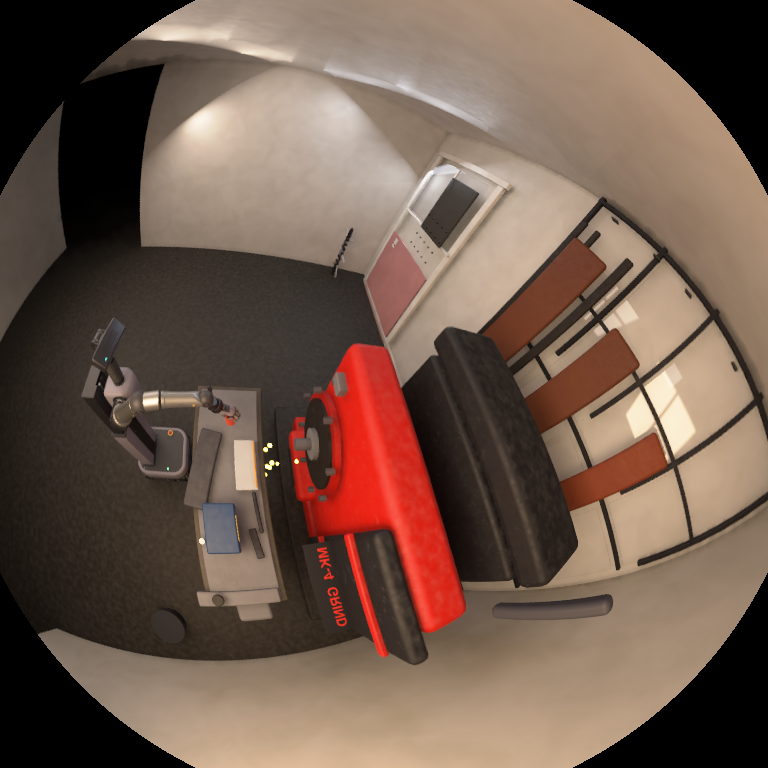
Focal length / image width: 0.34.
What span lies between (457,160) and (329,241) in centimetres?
239.0

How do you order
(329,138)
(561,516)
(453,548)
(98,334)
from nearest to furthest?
1. (98,334)
2. (561,516)
3. (453,548)
4. (329,138)

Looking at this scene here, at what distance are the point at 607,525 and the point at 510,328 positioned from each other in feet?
5.091

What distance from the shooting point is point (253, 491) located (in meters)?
1.137

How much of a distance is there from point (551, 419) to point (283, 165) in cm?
416.8

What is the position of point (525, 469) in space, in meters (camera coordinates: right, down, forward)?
(0.545, 0.329, 0.852)

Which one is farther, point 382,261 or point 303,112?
point 382,261

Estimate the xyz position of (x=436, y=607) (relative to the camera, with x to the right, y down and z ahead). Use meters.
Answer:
(0.177, 0.751, 0.624)

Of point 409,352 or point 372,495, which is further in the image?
point 409,352

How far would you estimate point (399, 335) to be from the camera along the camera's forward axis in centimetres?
342.7

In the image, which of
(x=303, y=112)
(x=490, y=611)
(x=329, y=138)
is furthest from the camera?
(x=329, y=138)

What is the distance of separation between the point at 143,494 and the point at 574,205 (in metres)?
4.165

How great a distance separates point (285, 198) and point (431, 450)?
3834 mm

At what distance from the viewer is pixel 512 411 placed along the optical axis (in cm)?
101.9

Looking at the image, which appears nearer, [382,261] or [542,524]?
[542,524]

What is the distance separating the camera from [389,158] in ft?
8.891

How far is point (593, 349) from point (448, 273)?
1.855 m

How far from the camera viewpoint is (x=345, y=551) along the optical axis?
3.015 ft

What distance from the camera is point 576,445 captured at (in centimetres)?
141.1

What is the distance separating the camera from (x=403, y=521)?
780mm

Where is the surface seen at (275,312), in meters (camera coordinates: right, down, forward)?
(-1.397, -0.921, 3.033)

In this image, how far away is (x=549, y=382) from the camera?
1.429m

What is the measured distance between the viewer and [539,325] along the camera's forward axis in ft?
4.837
